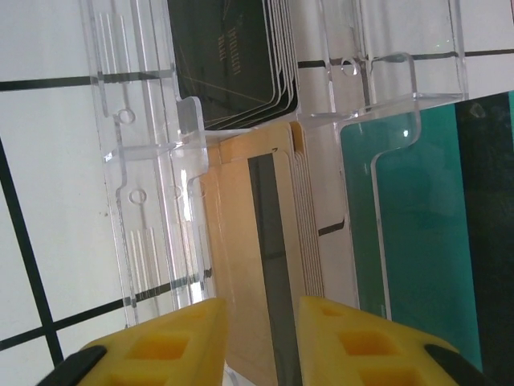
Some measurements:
Input: Which way would a fan aimed from the teal card @ <426, 242> at the tan-gold card @ <241, 265> push the air, right or left as seen by the camera?
a) right
b) left
Output: b)
Input: In a 180-degree rotated copy of this photo, is the gripper to the right of the teal card @ <426, 242>?
a) yes
b) no
Output: a)
